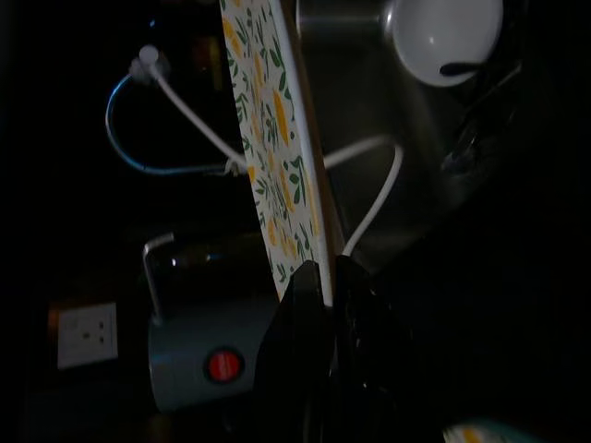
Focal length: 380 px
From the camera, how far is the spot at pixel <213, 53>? About 683 mm.
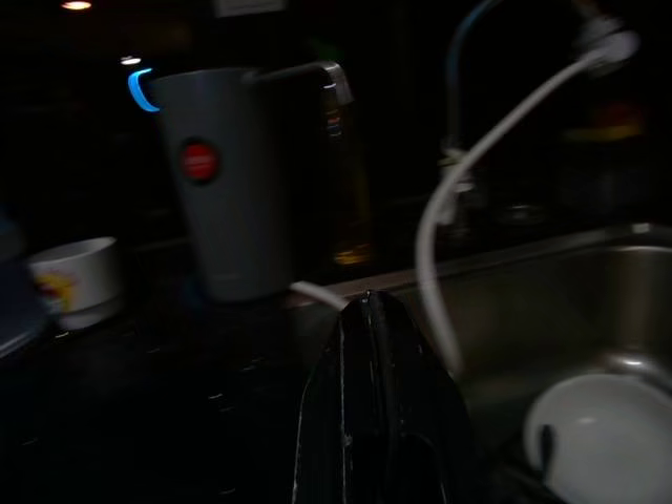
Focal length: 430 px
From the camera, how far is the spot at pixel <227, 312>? About 458 mm.
